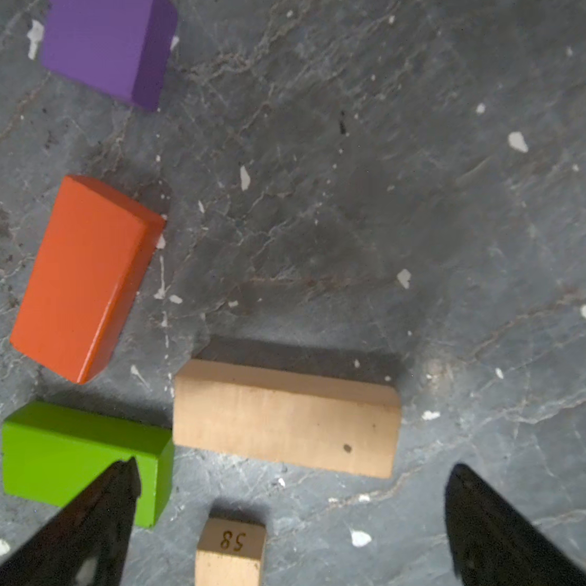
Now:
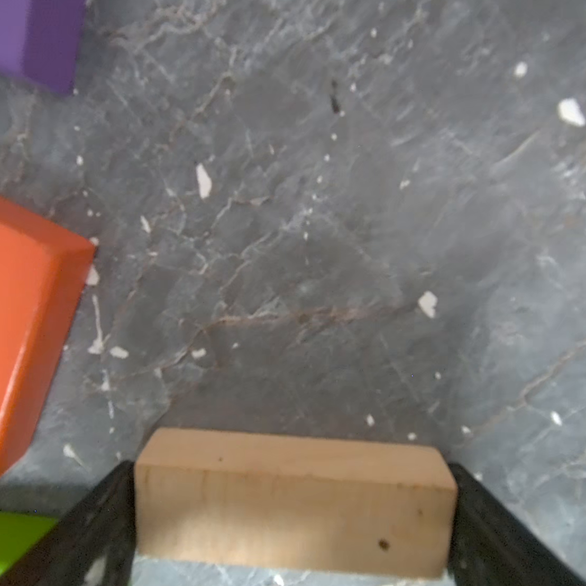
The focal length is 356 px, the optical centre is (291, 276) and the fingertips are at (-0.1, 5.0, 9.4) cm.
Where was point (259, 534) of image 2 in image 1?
[258, 434]
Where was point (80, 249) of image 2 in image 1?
[155, 222]
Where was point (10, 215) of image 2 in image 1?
[113, 195]
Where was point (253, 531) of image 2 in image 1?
[254, 431]
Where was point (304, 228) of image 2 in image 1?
[315, 216]
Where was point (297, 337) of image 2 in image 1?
[305, 297]
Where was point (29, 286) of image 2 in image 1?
[123, 246]
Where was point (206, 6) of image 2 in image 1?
[254, 54]
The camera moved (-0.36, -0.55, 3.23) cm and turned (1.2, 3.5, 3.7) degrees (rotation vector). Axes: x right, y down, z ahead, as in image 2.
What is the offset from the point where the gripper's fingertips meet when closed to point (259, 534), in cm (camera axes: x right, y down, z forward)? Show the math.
Match in image 1: (258, 434)
Lens distortion: small
With the camera's turn undone = (258, 434) rotated by (-1.2, -3.5, -3.7) degrees = (246, 447)
Parallax in y = 447 - 534 = -87 px
Pixels from centre = 447 - 276 = 171 px
Depth = (focal length * move down - pixels from centre * move ahead) / parallax = (356 * (-0.55) - 171 * 3.23) / (-87) = (-195.8 - 552.33) / (-87) = -748.13 / (-87) = 8.6 cm
Right of the camera ≈ -0.8 cm
Down from the camera ≈ 5.8 cm
Offset = (right, down, depth) - fingertips = (-0.8, 5.8, 8.6) - (-0.1, 5.0, 9.4) = (-0.7, 0.8, -0.8) cm
Between the fingers? yes
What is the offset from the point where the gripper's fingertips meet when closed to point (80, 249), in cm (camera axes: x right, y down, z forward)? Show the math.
Match in image 1: (155, 222)
Lens distortion: small
With the camera's turn undone = (155, 222) rotated by (-1.2, -3.5, -3.7) degrees = (127, 238)
Parallax in x = 127 - 80 = 47 px
Pixels from centre = 127 - 291 = -164 px
Depth = (focal length * move right - pixels from centre * move ahead) / parallax = (356 * (-0.36) - (-164) * 3.23) / 47 = (-128.16 - (-529.72)) / 47 = 401.56 / 47 = 8.5 cm
Right of the camera = (x - centre x) * depth / focal length = (80 - 291) * 8.5 / 356 = -5.0 cm
Down from the camera = (y - centre y) * depth / focal length = (249 - 276) * 8.5 / 356 = -0.6 cm
Offset = (right, down, depth) - fingertips = (-5.0, -0.6, 8.5) - (-0.1, 5.0, 9.4) = (-4.9, -5.6, -0.9) cm
Between the fingers? no
